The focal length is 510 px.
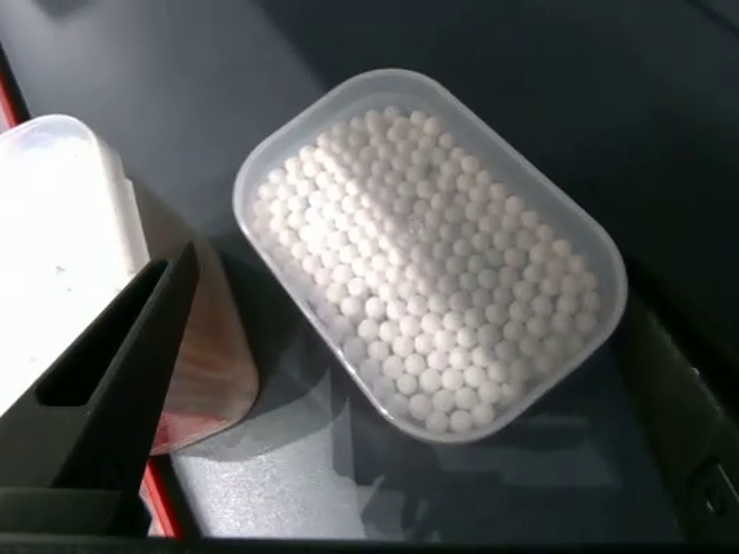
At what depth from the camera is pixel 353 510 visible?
168 millimetres

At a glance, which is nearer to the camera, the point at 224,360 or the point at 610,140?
the point at 224,360

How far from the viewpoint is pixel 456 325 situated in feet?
0.369

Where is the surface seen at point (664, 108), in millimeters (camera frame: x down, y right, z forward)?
(-70, 122, 214)

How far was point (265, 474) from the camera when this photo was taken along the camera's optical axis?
0.579 feet

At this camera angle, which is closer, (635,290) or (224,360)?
(635,290)

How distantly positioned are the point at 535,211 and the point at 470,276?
2.2 centimetres

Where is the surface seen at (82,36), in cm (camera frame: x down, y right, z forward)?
(-13.8, -16.5, 28.0)

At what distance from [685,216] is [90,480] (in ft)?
0.682

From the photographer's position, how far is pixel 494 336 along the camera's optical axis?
110 mm

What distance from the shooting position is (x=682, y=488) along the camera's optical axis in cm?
8.6

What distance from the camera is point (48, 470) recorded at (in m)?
0.065

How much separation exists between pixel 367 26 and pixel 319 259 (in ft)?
0.609

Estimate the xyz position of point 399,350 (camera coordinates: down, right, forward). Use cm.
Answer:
(1.6, 0.6, 11.3)

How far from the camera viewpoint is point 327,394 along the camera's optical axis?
0.605 feet

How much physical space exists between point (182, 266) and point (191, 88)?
179 mm

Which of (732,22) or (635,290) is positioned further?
(732,22)

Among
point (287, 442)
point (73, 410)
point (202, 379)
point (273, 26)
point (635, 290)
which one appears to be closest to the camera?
point (73, 410)

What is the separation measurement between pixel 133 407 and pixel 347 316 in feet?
0.161

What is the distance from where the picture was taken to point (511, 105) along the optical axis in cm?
22.8

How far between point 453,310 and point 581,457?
8.9cm

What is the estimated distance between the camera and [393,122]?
0.435 ft

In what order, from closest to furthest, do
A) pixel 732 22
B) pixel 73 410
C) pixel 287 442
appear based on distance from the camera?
pixel 73 410
pixel 287 442
pixel 732 22
